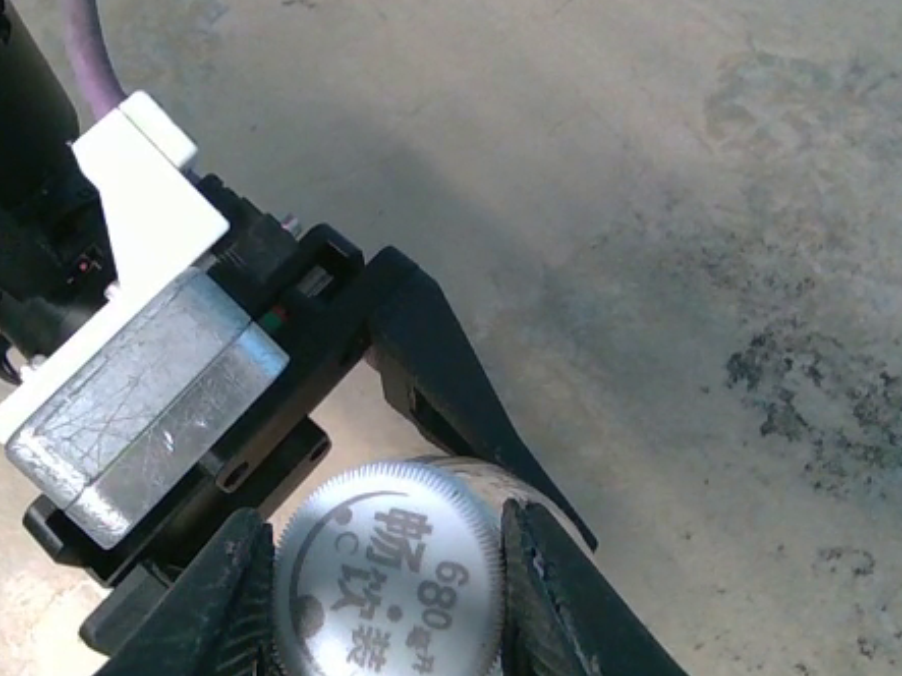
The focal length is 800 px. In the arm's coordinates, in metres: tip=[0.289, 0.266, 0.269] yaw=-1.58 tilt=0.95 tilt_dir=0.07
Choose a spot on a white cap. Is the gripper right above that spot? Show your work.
White cap: at (389, 605)
Going straight down, the gripper lands at: (391, 548)
Gap right in the image ≈ 0.000 m
Gap up in the image ≈ -0.006 m
Image right, in the arm's axes = (cos(yaw), sin(yaw)) = (cos(-1.58), sin(-1.58)) = (-0.009, -1.000)
Image up, in the arm's axes = (-sin(yaw), cos(yaw)) = (1.000, -0.009)
Move = gap right × image right + gap up × image up = 0.000 × (-0.009, -1.000) + (-0.006) × (1.000, -0.009) = (-0.006, 0.000) m
New position = tip + move = (0.289, 0.266) + (-0.006, 0.000) = (0.283, 0.266) m
Distance to move = √((-0.006)² + 0.000²) = 0.006 m
Lined up (within 0.02 m)? 0.006 < 0.02, so yes
